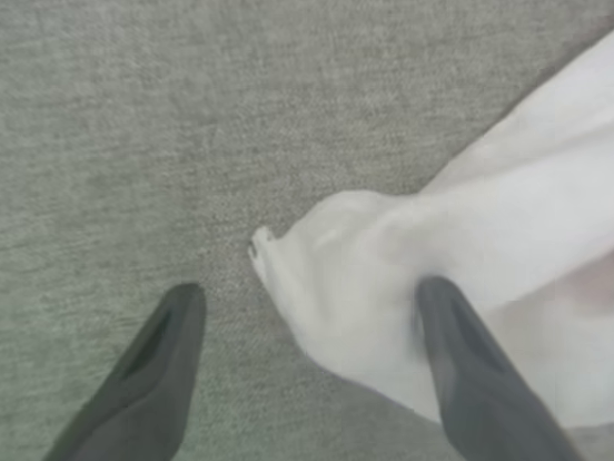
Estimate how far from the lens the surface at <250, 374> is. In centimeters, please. 11.7 cm.
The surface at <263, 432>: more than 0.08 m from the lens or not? Yes.
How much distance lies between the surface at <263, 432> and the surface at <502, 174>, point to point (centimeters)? 7.5 cm.
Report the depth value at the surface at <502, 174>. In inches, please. 4.3 in.
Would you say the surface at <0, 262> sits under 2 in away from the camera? No.
